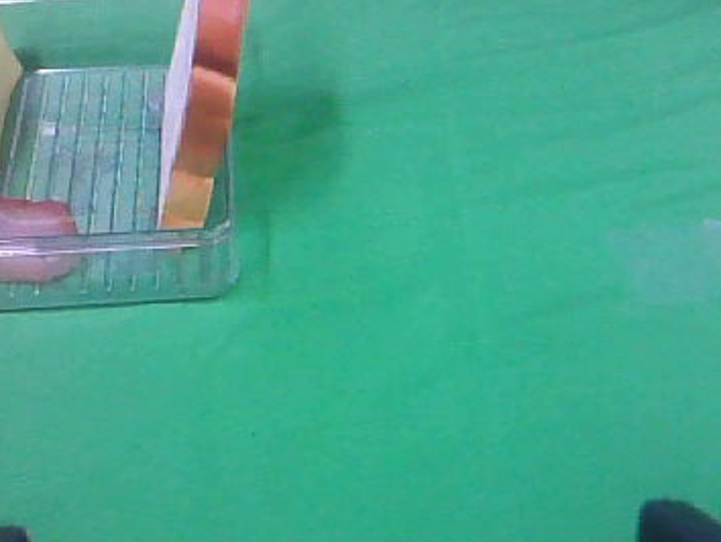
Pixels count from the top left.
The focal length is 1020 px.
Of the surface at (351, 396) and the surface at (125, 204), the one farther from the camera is the surface at (125, 204).
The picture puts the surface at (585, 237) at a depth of 48.7 cm.
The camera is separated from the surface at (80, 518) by 38.3 cm.
